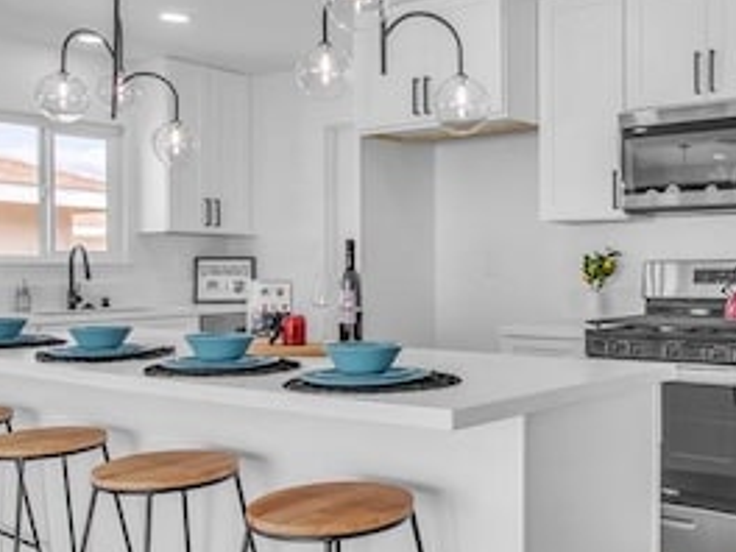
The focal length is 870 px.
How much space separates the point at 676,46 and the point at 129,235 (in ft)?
11.9

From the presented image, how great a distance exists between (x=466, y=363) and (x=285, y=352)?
1.99 ft

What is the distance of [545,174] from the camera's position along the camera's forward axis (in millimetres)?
4192

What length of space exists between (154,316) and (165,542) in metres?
2.82

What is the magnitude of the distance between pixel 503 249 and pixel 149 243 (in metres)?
2.36

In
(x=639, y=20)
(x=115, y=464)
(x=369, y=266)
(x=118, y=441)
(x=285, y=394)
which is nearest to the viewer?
(x=285, y=394)

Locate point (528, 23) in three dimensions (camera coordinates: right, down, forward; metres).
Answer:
(0.80, -1.23, 4.18)

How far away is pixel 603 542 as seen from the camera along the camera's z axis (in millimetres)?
1949

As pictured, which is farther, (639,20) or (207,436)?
(639,20)

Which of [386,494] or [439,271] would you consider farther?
[439,271]

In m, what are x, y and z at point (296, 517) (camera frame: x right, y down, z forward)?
(-0.13, 0.47, 1.72)

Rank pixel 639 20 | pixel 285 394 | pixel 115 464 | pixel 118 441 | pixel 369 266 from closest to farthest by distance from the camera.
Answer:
1. pixel 285 394
2. pixel 115 464
3. pixel 118 441
4. pixel 639 20
5. pixel 369 266

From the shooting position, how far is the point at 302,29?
4.88m

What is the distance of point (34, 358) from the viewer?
2600 mm

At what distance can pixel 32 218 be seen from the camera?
17.8ft

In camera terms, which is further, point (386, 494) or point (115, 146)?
point (115, 146)

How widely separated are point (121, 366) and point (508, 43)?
2.48 m

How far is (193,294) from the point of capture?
6.05 m

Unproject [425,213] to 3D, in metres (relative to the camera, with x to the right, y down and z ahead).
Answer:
(0.37, -0.38, 5.30)

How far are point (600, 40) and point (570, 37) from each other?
0.17 m

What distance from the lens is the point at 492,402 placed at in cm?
156

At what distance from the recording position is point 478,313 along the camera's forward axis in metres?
5.07

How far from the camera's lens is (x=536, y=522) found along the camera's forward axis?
174 cm
